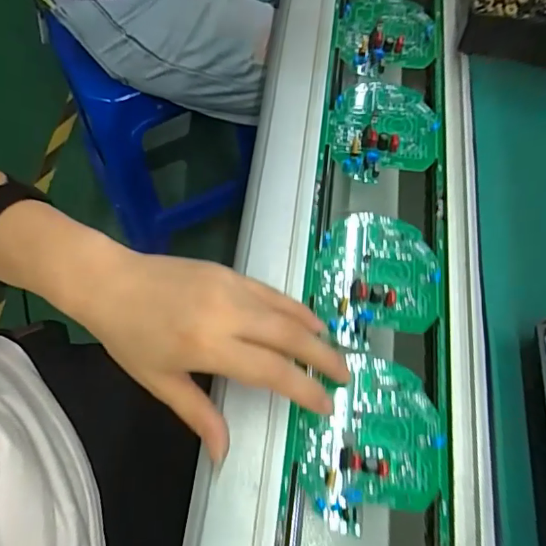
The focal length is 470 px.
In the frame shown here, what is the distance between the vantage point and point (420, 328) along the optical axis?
12.16 inches

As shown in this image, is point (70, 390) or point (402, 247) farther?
point (70, 390)

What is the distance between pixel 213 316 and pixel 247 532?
11.8 cm

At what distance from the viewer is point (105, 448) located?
49.9cm

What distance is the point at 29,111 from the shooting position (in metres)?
1.35

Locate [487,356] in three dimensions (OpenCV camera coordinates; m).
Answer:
(0.145, 0.056, 0.321)

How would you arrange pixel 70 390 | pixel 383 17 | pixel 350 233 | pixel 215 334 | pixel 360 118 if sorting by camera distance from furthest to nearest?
pixel 70 390 → pixel 383 17 → pixel 360 118 → pixel 350 233 → pixel 215 334

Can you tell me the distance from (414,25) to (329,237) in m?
0.23

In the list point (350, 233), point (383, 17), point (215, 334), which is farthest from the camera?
point (383, 17)

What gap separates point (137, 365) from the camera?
0.878ft

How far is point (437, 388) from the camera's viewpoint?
297mm

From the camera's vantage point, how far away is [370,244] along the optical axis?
335mm

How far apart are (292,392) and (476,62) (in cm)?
31.3

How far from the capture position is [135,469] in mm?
500

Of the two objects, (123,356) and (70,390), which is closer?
(123,356)

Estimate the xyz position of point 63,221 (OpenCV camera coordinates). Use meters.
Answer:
(-0.134, -0.033, 0.298)

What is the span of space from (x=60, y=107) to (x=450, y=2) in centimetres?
115.4

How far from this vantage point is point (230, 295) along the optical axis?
0.26 metres

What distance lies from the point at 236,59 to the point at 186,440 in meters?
0.50

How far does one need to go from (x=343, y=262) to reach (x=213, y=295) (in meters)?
0.11

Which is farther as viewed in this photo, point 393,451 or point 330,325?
point 330,325

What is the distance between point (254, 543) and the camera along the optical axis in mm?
250

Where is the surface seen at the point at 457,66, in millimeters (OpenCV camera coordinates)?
(152, -171, 394)
